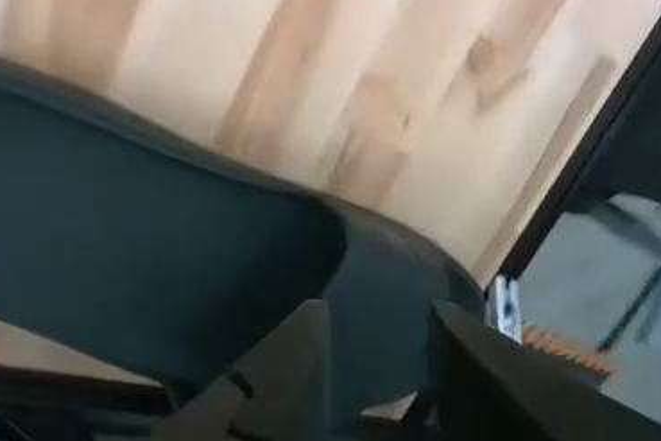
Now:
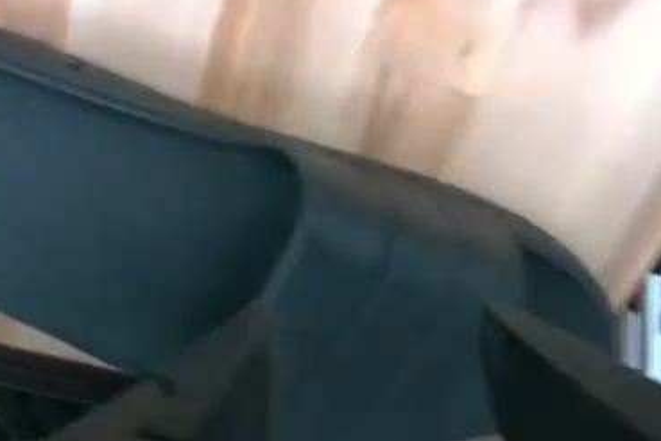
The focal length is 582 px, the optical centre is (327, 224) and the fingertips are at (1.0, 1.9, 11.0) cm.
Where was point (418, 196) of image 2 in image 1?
[391, 230]
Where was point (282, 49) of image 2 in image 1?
[283, 112]
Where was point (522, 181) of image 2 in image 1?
[429, 214]
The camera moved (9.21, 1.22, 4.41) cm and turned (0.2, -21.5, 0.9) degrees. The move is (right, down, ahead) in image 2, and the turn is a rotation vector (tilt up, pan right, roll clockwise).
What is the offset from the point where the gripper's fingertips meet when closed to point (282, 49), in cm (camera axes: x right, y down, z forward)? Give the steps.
Same point in image 1: (283, 112)
Lens distortion: small
With the camera's turn undone = (283, 112) rotated by (-0.2, 21.5, -0.9) degrees = (505, 108)
Disparity in x = 505 - 282 = 223 px
Pixels from centre = 505 - 327 = 178 px
Depth = (focal length × move right - pixels from centre × move ahead) / disparity = (582 × 9.21 - 178 × 4.41) / 223 = (5360.22 - 784.98) / 223 = 4575.24 / 223 = 20.5 cm
Right of the camera = (x - centre x) × depth / focal length = (282 - 327) × 20.5 / 582 = -1.6 cm
Down from the camera = (y - centre y) × depth / focal length = (49 - 224) × 20.5 / 582 = -6.2 cm
From the fingertips = (right, down, depth) - fingertips = (-1.6, -6.2, 20.5) - (1.0, 1.9, 11.0) = (-2.6, -8.1, 9.5) cm
Between the fingers? no
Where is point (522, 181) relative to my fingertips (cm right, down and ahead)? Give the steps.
Same point in image 1: (429, 214)
Lens distortion: small
With the camera's turn undone = (429, 214) rotated by (-0.2, 21.5, -0.9) degrees = (683, 211)
Disparity in x = 683 - 522 = 161 px
Pixels from centre = 683 - 327 = 356 px
Depth = (focal length × move right - pixels from centre × move ahead) / disparity = (582 × 9.21 - 356 × 4.41) / 161 = (5360.22 - 1569.96) / 161 = 3790.26 / 161 = 23.5 cm
Right of the camera = (x - centre x) × depth / focal length = (522 - 327) × 23.5 / 582 = 7.9 cm
Down from the camera = (y - centre y) × depth / focal length = (181 - 224) × 23.5 / 582 = -1.7 cm
From the fingertips = (right, down, depth) - fingertips = (7.9, -1.7, 23.5) - (1.0, 1.9, 11.0) = (6.9, -3.6, 12.5) cm
Between the fingers? no
